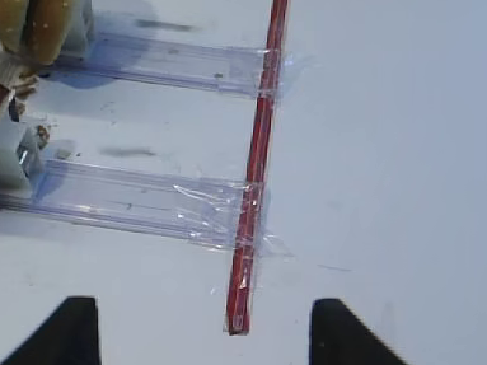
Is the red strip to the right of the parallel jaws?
yep

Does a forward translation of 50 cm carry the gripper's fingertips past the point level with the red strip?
yep

